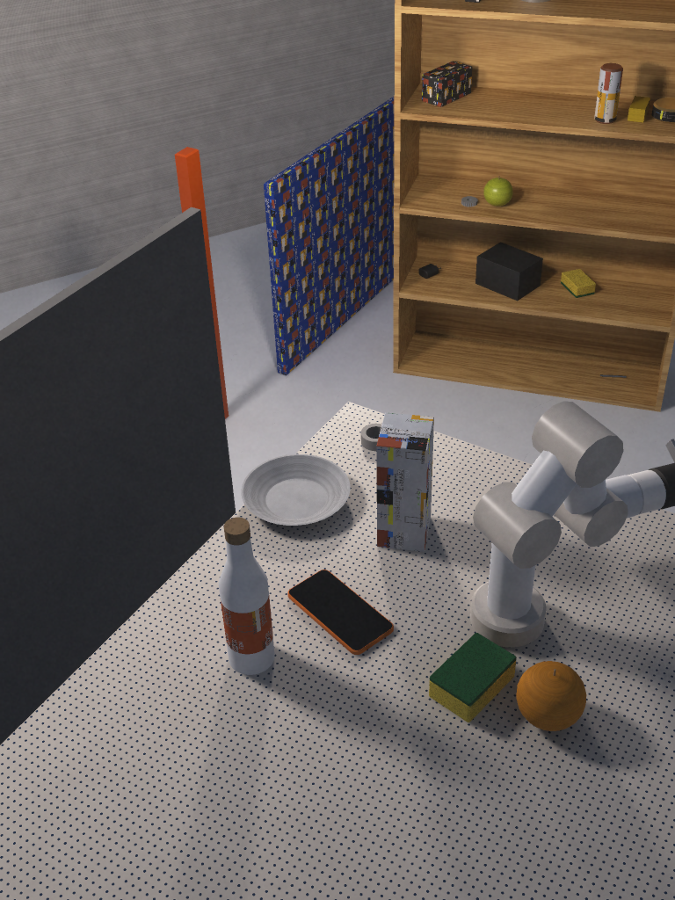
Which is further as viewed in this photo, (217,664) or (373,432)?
(373,432)

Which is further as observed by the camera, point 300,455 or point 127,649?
point 300,455

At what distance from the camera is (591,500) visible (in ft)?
4.553

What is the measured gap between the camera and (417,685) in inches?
54.15

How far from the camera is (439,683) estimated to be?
1330 mm

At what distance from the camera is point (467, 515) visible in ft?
5.317

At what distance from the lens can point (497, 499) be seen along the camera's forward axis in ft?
4.380

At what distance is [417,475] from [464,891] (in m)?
0.537

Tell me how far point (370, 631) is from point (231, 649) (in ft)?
0.613

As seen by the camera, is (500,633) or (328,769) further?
(500,633)

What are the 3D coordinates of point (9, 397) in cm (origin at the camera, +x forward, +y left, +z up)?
(155.8, 46.8, 7.5)

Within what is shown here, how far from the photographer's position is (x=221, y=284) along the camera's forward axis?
3724 mm

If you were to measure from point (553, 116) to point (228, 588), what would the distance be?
1.864 m

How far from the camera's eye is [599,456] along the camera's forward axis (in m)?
1.287

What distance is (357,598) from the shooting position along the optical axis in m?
1.484

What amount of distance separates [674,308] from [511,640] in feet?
5.699

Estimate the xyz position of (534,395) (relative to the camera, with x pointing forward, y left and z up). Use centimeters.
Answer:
(317.2, -57.3, 15.7)
